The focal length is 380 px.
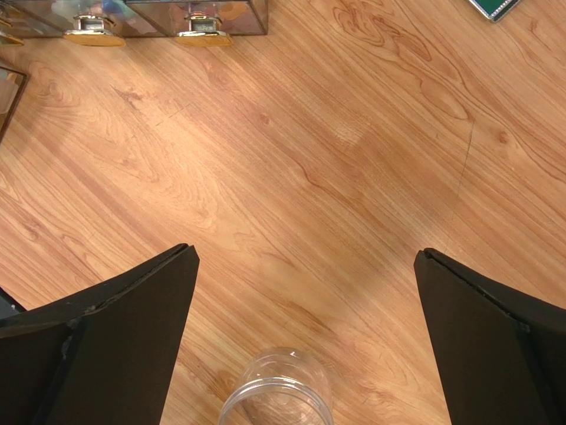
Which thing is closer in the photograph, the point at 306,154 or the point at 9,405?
the point at 9,405

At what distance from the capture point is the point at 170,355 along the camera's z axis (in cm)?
12.6

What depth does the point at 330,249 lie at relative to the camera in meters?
0.304

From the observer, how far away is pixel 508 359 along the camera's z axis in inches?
3.03

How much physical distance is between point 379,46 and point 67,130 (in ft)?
0.862

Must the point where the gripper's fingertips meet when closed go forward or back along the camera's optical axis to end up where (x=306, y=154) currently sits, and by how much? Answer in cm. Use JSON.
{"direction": "forward", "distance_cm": 15.1}

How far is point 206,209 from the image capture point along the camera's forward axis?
0.315m

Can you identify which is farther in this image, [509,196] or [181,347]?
[181,347]

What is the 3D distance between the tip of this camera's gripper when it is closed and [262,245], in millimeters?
165

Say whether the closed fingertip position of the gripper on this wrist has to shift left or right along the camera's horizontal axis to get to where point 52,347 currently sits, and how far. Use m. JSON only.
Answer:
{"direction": "left", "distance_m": 0.050}

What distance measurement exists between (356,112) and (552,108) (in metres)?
0.146

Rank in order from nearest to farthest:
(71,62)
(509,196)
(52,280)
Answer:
(509,196), (71,62), (52,280)

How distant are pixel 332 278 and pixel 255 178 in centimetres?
10.1

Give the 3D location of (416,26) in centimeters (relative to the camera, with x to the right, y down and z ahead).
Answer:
(10.1, -14.1, 27.9)

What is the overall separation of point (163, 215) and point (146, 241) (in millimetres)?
26

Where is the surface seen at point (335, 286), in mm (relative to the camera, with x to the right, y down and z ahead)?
(43, 60, 307)

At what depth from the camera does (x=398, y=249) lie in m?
0.297

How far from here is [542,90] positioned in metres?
0.271

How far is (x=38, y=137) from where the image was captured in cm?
33.0

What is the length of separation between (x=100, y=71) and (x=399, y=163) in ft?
0.828

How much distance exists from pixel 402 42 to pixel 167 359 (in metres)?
0.269

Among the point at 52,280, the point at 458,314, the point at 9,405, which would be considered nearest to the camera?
the point at 9,405

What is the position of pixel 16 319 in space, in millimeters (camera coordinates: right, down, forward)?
(-55, 22, 81)

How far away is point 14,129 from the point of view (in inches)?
13.06

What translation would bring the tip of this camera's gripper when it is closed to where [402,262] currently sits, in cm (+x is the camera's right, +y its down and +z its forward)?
(8.7, 2.3, 14.8)

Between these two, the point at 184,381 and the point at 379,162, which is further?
the point at 184,381

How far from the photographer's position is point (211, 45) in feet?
0.973
